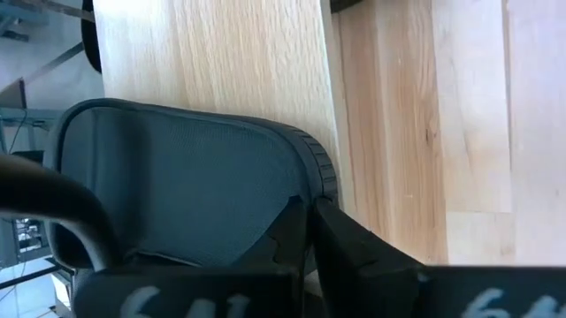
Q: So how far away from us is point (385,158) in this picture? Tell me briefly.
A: The depth is 10.1 in.
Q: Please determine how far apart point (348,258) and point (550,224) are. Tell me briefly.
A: About 8.6 in apart.
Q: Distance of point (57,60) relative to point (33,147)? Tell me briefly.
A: My estimate is 32.3 in.
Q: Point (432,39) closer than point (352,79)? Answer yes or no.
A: yes
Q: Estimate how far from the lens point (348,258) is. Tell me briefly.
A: Close to 2.5 in.
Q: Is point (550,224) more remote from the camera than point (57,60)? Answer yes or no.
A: no
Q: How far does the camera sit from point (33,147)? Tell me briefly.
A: The depth is 98.0 in.
